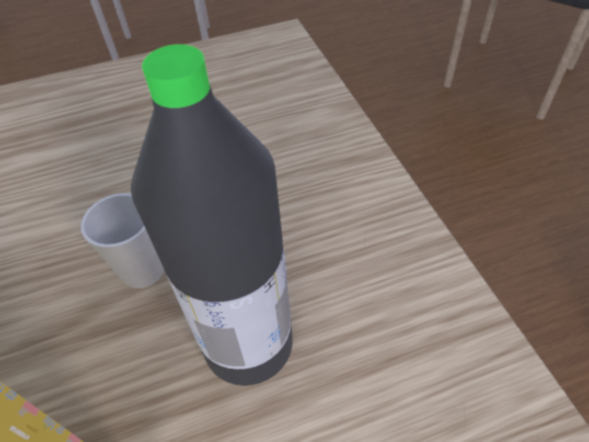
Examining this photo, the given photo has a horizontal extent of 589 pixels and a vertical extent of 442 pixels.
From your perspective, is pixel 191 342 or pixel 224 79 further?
pixel 224 79

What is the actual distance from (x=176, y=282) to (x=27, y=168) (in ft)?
1.425

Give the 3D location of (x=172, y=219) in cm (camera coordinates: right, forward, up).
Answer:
(-6.7, 26.8, 0.1)

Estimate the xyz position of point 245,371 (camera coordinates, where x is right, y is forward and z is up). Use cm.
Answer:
(-4.3, 42.4, -13.1)

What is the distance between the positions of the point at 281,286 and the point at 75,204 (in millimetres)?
357

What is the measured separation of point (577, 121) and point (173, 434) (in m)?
1.924

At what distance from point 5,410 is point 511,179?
170.5 centimetres

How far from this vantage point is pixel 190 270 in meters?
0.301

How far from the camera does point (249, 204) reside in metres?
0.275

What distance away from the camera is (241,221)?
275mm

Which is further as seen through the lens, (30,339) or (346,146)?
(346,146)

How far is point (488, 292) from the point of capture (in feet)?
1.641

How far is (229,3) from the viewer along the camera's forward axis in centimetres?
252.3

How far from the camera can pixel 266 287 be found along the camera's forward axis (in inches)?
13.44

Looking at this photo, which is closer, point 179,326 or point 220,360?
point 220,360

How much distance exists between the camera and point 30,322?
1.643ft

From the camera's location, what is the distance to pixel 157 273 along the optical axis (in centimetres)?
51.9
